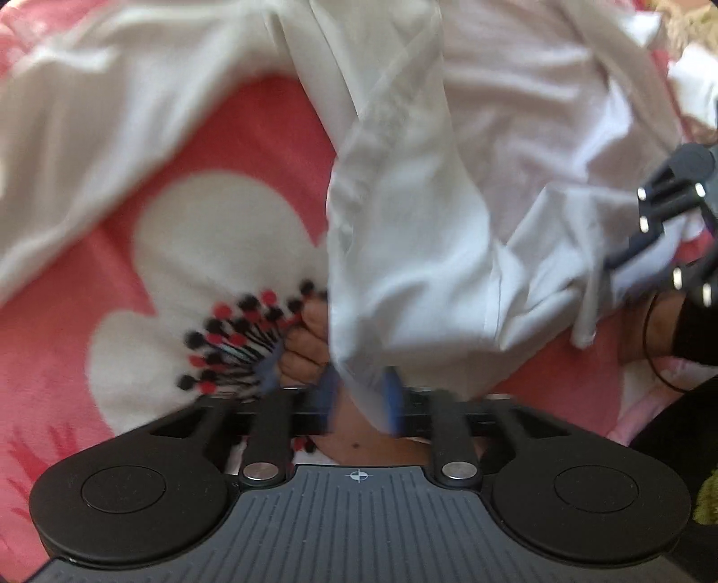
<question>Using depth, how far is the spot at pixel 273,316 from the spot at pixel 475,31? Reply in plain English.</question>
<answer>The distance separating the spot at pixel 273,316 and the spot at pixel 475,31 is roughly 253 mm.</answer>
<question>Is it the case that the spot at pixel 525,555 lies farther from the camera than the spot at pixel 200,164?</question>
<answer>No.</answer>
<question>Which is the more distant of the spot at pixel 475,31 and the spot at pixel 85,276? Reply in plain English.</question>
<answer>Of the spot at pixel 475,31 and the spot at pixel 85,276, the one with the larger depth is the spot at pixel 475,31.</answer>
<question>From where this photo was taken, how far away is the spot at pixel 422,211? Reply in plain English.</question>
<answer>The camera is separated from the spot at pixel 422,211 by 168 mm.</answer>
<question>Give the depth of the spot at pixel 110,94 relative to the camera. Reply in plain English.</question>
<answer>In this image, the depth of the spot at pixel 110,94 is roughly 106 mm.</answer>
